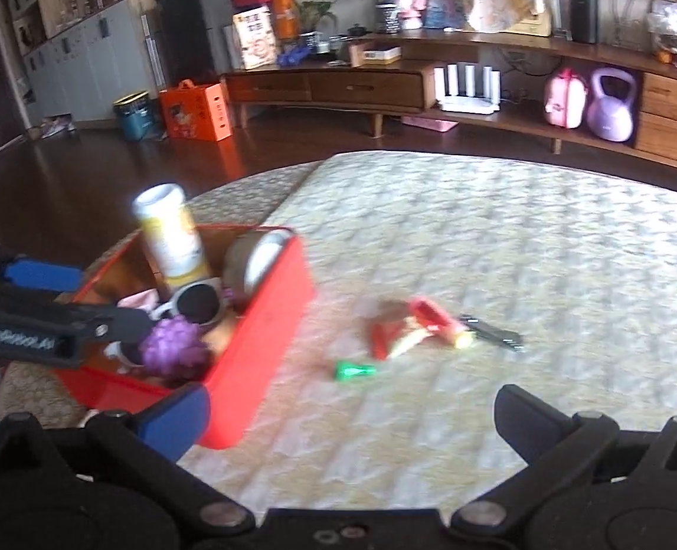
Input: How far into the scene is the point at (220, 231), counting from the camera in m? No need to be exact. Leave out the unit.
Output: 0.40
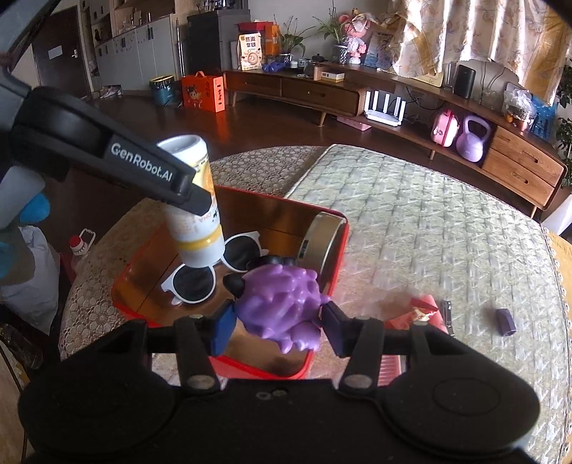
Input: How far into the scene is the point at (359, 133), counting from the camera in m? No need to be exact. Leave out the unit.
Output: 1.68
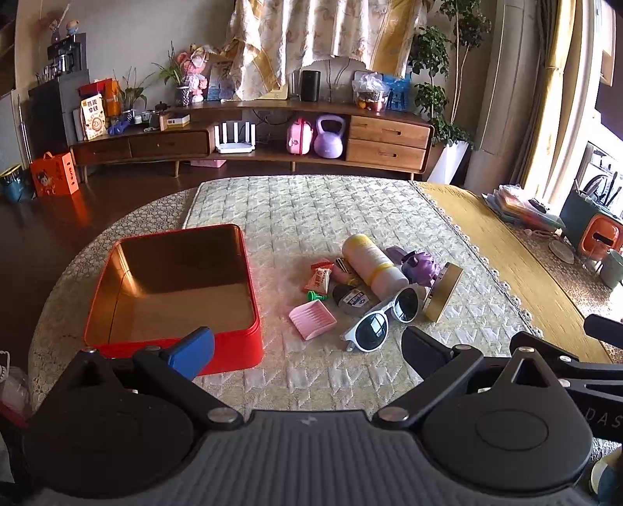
Input: How far into the scene is the point at (106, 313), counting from the camera in m? No need to be exact. Leave out the unit.
Output: 0.28
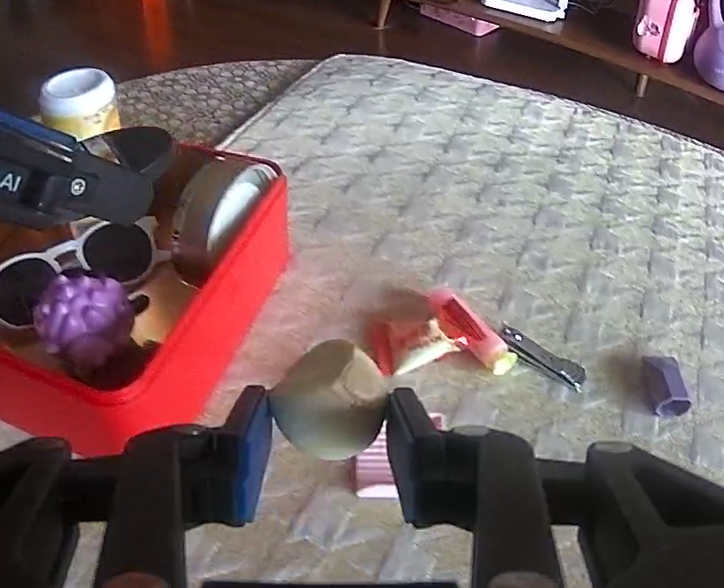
Input: How far into the scene is the point at (626, 459), counting from the camera in m? No need to be exact. Leave out the unit.
Output: 0.09
